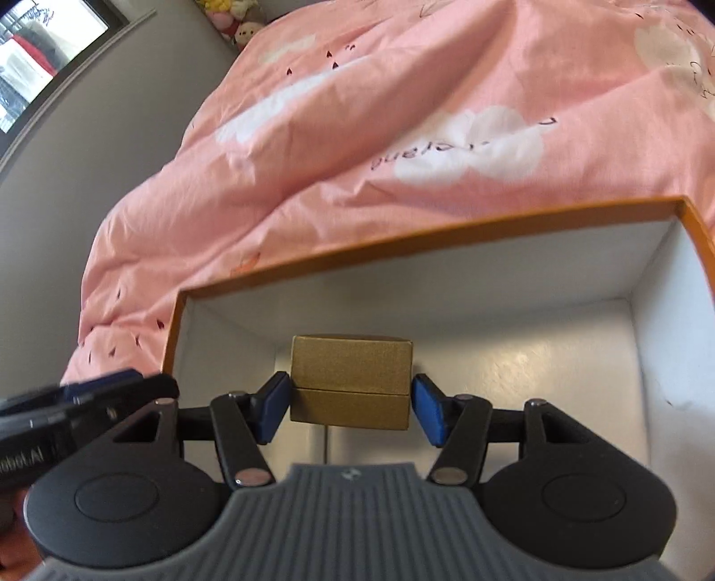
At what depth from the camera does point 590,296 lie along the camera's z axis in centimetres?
18.3

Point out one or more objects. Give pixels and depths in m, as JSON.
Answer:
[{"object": "small gold box", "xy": [351, 380], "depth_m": 0.133}]

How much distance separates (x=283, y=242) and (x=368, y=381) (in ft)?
0.677

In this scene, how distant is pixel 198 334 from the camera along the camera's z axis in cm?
21.0

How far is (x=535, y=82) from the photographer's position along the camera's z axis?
0.682 ft

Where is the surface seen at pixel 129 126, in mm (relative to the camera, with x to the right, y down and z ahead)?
(-931, -733, 1030)

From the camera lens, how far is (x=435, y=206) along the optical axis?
0.832 feet

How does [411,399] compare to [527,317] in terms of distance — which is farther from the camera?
[527,317]

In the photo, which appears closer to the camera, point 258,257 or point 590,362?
point 590,362

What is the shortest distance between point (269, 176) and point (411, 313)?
0.652 ft

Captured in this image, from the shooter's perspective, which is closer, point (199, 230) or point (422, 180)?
point (422, 180)

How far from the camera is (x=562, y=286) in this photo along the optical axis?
172mm

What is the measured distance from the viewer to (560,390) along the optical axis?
0.185 m

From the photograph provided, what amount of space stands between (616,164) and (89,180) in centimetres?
146.2

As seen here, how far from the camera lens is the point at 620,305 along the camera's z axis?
0.181 m

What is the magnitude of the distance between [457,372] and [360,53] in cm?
40.8

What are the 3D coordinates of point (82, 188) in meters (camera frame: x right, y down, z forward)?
(-1.019, -0.428, 0.909)

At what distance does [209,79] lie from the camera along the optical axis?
4.404 ft
